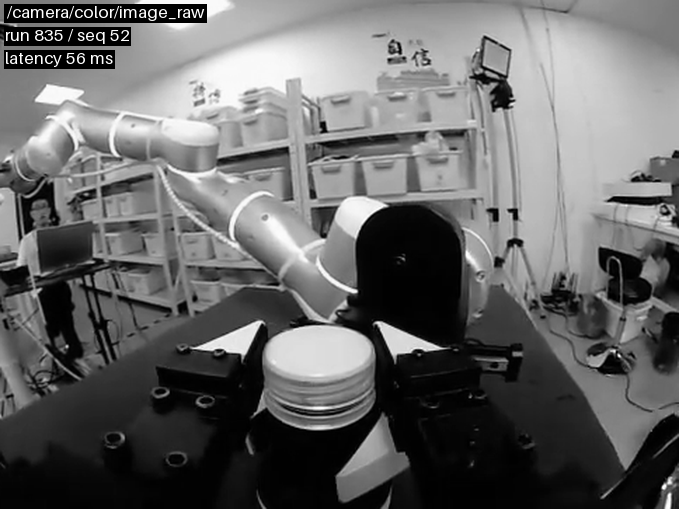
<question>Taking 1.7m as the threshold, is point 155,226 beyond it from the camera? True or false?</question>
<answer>True</answer>
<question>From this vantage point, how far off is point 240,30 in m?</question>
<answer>I'd say 2.04m.</answer>
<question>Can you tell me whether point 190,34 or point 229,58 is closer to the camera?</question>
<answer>Point 190,34, it seems.</answer>
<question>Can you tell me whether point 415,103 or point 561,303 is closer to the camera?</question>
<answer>Point 415,103 is closer to the camera.</answer>
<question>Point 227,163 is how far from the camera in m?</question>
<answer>Point 227,163 sits about 2.20m away.</answer>
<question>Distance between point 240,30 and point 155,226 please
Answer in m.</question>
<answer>It's about 2.15m.</answer>
